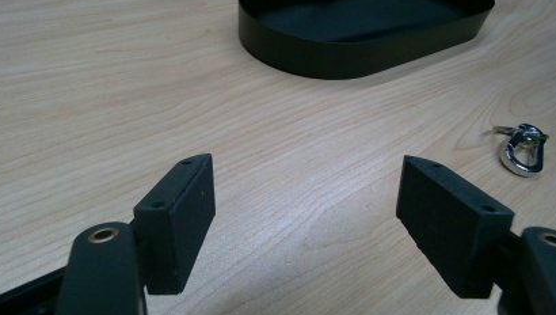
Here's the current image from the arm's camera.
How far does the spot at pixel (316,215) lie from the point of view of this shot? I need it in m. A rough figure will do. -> 0.15 metres.
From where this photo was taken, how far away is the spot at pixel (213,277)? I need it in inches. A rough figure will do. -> 5 inches.
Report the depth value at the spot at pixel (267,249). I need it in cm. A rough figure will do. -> 14 centimetres.
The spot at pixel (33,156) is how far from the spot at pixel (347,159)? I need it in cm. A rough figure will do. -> 18 centimetres.
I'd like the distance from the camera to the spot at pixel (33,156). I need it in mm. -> 164 millimetres.
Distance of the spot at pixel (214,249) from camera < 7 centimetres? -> No.
